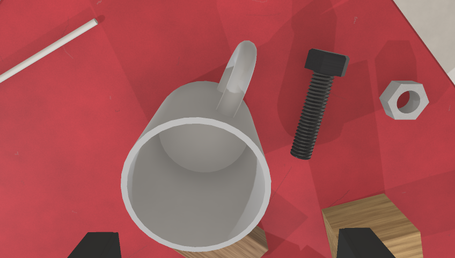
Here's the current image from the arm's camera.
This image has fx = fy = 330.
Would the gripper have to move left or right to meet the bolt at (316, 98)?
Right.
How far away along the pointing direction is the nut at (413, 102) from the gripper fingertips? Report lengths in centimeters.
About 13.6 centimeters.
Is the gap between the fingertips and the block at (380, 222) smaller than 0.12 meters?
No.
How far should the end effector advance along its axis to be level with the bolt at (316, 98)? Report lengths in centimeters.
About 12.4 centimeters.
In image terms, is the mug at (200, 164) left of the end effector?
Yes.
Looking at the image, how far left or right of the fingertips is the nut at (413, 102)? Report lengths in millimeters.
135 millimeters right.
